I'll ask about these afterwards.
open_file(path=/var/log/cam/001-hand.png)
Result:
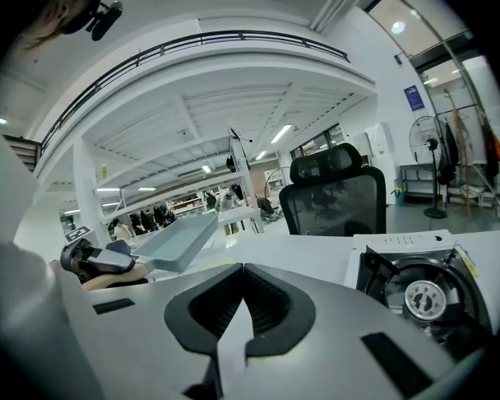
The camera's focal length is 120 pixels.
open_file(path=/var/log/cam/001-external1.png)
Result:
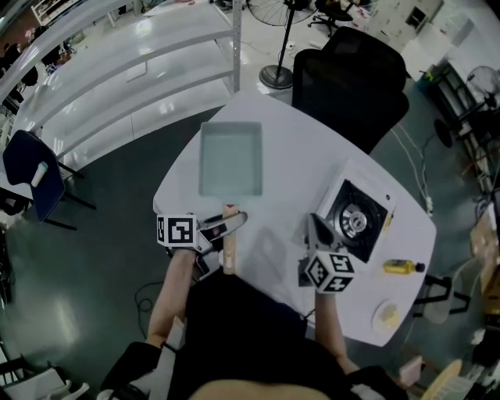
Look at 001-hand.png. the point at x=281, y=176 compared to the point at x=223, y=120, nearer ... The point at x=223, y=120.
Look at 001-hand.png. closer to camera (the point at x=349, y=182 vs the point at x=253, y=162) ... The point at x=349, y=182.
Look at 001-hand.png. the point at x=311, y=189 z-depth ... 0.60 m.
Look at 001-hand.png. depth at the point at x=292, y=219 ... 0.64 m.
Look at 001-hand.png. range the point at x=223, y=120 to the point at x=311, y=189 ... 2.69 m.
